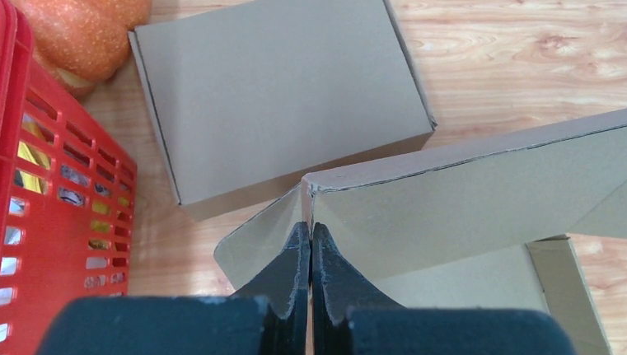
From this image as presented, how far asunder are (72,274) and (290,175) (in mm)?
190

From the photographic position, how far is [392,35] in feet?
1.21

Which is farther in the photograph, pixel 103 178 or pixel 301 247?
pixel 103 178

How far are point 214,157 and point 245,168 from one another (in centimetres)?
3.0

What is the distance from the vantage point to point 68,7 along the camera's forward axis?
0.956 ft

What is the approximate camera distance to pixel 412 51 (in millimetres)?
437

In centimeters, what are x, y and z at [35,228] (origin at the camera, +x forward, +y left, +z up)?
(20.0, 15.8, -2.9)

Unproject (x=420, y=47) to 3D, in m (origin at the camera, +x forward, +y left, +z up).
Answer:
(0.439, -0.131, 0.159)

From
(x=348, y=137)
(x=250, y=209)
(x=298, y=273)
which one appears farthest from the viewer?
(x=250, y=209)

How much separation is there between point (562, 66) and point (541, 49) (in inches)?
1.32

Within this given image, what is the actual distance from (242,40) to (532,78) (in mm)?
353

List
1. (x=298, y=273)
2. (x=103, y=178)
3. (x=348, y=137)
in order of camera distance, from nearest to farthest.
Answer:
(x=298, y=273), (x=103, y=178), (x=348, y=137)

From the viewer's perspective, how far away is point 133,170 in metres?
0.37

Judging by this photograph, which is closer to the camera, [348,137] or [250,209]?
[348,137]

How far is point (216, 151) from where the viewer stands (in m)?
0.34

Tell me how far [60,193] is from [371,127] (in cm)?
25.9

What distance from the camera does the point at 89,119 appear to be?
0.876ft

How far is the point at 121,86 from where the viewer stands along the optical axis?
403 millimetres

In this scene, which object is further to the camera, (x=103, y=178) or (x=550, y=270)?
(x=550, y=270)

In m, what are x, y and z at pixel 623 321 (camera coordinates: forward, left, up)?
(0.393, -0.351, -0.163)

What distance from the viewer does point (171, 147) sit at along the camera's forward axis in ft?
1.09

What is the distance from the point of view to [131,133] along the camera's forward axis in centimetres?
39.5

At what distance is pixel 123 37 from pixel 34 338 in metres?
0.27
